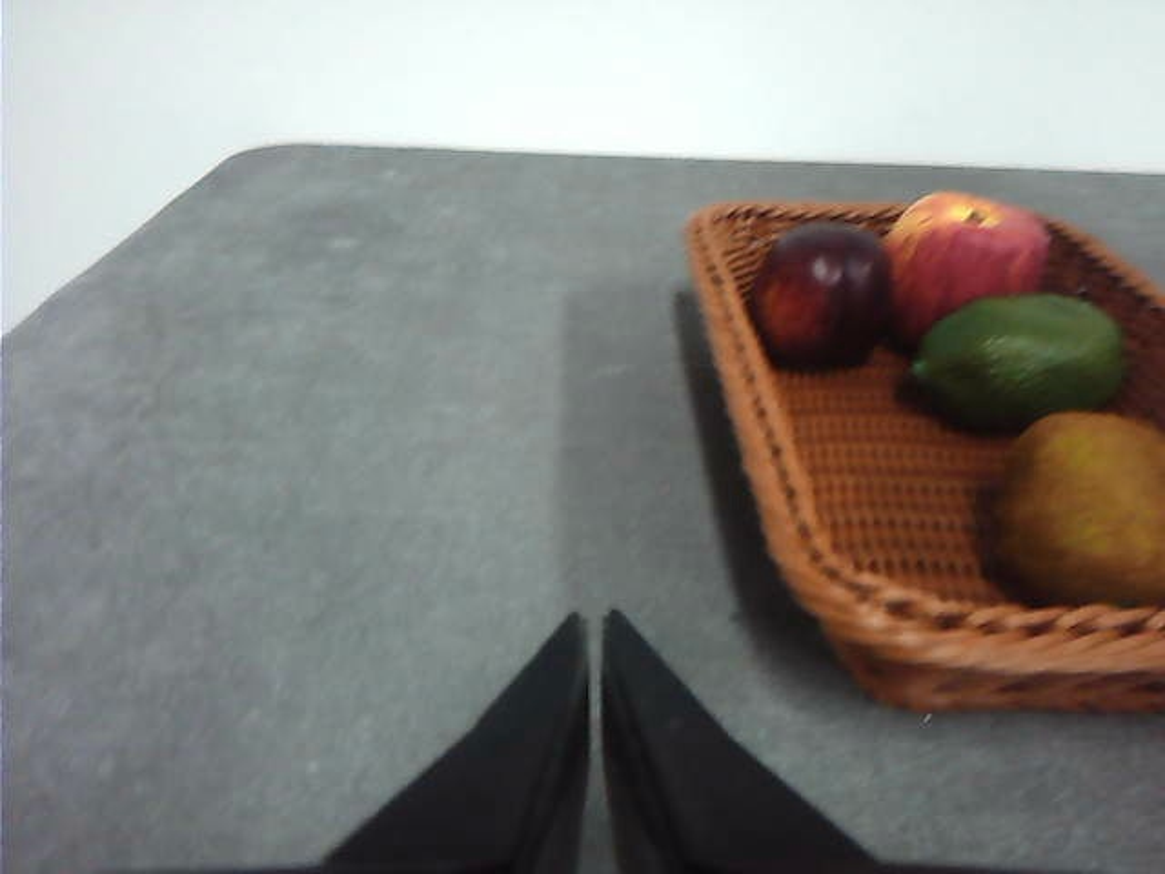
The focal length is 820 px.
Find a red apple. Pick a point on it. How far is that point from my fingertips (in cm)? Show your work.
Where the fingertips would meet: at (602, 636), depth ≈ 12.3 cm
Red apple: at (962, 263), depth ≈ 35.5 cm
Ahead = object depth − fingertip depth = 35.5 − 12.3 = 23.2 cm
Right of the fingertips ≈ 15.6 cm
Down from the fingertips ≈ -10.4 cm
Total distance = √(ahead² + right² + down²) = √(23.2² + 15.6² + (-10.4)²) = 29.8 cm
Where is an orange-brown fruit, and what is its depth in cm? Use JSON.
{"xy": [1089, 507], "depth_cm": 24.2}
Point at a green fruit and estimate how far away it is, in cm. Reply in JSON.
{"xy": [1018, 359], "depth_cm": 31.7}
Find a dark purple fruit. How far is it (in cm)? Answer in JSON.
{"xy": [823, 292], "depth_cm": 35.4}
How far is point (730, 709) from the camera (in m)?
0.24
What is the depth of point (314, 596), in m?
0.27
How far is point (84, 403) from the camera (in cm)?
36.0
